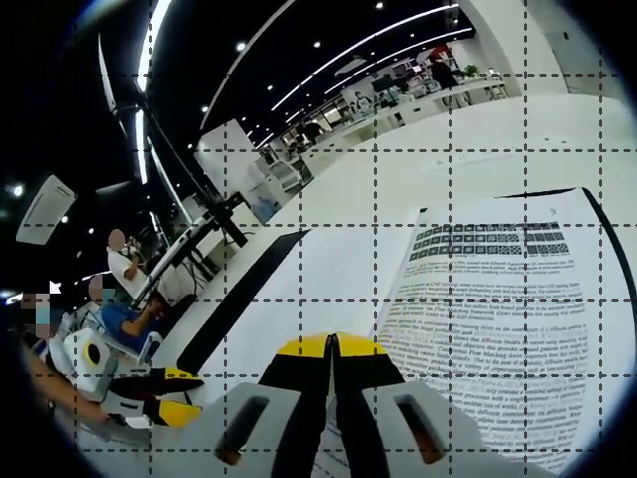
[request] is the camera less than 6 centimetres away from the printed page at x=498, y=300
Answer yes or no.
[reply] No.
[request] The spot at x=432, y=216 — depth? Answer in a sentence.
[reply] By my estimate, the spot at x=432, y=216 is 18.2 centimetres from the camera.
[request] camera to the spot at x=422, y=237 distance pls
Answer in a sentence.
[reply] The spot at x=422, y=237 appears at a camera distance of 16.9 centimetres.
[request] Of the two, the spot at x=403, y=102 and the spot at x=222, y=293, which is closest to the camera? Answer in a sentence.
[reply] Of the two, the spot at x=403, y=102 and the spot at x=222, y=293, the one nearest the camera is the spot at x=222, y=293.
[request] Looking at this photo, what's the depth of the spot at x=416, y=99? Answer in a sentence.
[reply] The z-distance from the camera to the spot at x=416, y=99 is 223.2 centimetres.
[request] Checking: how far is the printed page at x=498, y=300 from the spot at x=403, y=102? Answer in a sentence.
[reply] The segment joining the printed page at x=498, y=300 and the spot at x=403, y=102 has a length of 335.5 centimetres.
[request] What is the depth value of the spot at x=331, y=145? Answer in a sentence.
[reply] The distance from the camera to the spot at x=331, y=145 is 240.6 centimetres.
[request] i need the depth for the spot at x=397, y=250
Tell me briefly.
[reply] The depth of the spot at x=397, y=250 is 17.7 centimetres.
